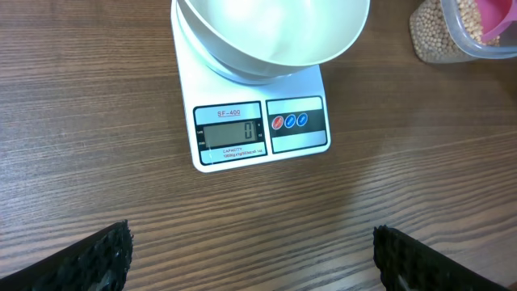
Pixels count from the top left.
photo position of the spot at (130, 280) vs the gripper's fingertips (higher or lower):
lower
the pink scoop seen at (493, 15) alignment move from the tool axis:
right by 29.5 cm, up by 7.5 cm
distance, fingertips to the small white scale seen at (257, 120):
17.7 cm
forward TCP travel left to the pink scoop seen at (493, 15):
29.7 cm
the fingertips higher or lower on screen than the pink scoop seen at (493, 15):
lower
